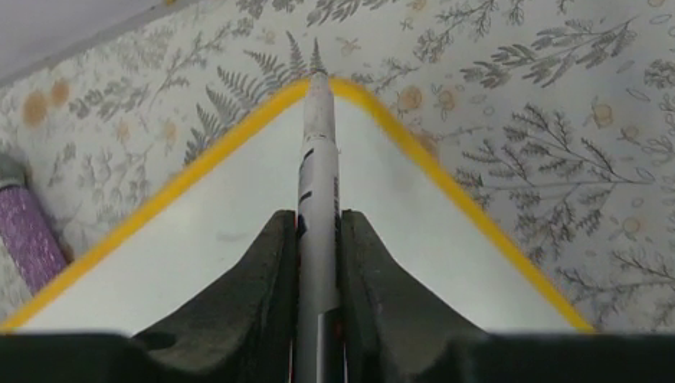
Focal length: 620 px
How far are the spot at pixel [114, 195] and the spot at pixel [641, 137] from each other?
Options: 209 mm | 100 mm | 434 mm
434 mm
Would you say the spot at pixel [256, 228] or the spot at pixel [84, 89] is farther from the camera?
Options: the spot at pixel [256, 228] | the spot at pixel [84, 89]
the spot at pixel [84, 89]
Estimate the camera's range to the spot at pixel [114, 195].
Options: 567 mm | 262 mm
567 mm
How far is the spot at pixel [84, 89] to the spot at pixel [95, 297]?
Options: 389 mm | 1413 mm | 598 mm | 919 mm
389 mm
Guess how far the spot at pixel [262, 94] is from the lens.
Options: 499 mm | 836 mm
499 mm
What depth does the camera see the spot at pixel [641, 137] at?
Options: 188 mm | 97 mm | 50 mm | 367 mm
367 mm
Guess how far the spot at pixel [448, 33] is from the lens.
Options: 115 mm | 826 mm | 428 mm | 222 mm
428 mm
How far from the camera would you say the spot at pixel [95, 297] is?
Options: 270 mm | 127 mm
270 mm
